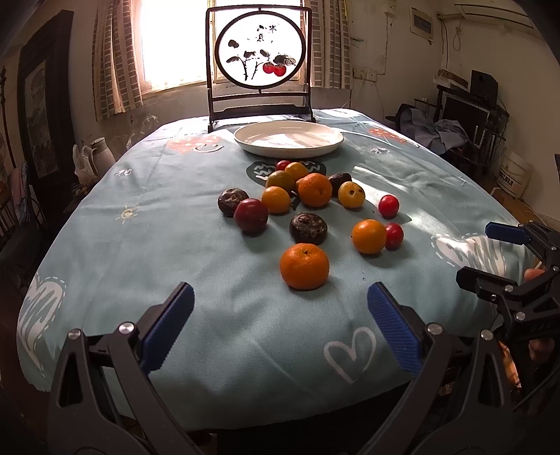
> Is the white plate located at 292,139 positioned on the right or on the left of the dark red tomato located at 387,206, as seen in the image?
left
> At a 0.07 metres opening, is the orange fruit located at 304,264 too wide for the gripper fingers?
no
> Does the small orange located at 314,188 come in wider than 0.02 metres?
yes
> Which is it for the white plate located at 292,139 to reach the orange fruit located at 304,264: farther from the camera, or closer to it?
closer
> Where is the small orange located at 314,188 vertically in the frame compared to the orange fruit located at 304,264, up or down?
up
